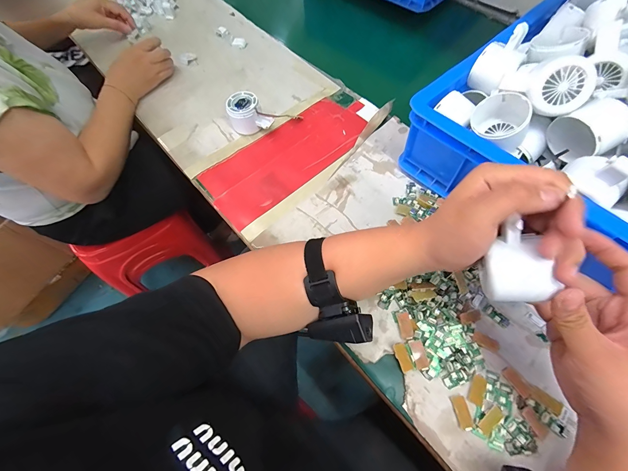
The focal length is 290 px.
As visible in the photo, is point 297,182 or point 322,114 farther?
point 322,114

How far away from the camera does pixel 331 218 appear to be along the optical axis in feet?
1.462

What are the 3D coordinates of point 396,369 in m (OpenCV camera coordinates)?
(0.097, 0.157, 0.340)

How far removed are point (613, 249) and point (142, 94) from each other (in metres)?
0.771

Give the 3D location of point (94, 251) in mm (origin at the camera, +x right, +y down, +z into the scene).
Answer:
(-560, 40, 738)

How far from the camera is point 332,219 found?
445mm

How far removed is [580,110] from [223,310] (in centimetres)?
44.8

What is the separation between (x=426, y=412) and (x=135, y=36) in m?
0.964

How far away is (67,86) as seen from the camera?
0.580 metres

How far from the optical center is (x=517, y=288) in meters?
0.238

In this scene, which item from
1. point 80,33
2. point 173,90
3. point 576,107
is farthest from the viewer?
point 80,33

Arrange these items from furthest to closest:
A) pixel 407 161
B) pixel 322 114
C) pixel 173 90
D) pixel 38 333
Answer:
pixel 173 90 → pixel 322 114 → pixel 407 161 → pixel 38 333

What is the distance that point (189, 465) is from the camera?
0.228 meters

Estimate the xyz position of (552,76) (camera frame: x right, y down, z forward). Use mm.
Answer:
(248, -166, 302)

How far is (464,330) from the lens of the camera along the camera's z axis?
0.352 metres

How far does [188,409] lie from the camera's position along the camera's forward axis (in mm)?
254

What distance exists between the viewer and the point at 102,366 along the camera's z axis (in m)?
0.219

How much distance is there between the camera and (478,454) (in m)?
0.299

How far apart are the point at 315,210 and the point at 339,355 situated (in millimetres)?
746

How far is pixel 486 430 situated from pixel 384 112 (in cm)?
47.6

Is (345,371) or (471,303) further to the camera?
(345,371)

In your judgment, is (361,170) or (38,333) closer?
(38,333)

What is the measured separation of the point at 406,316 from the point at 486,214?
19.0 cm
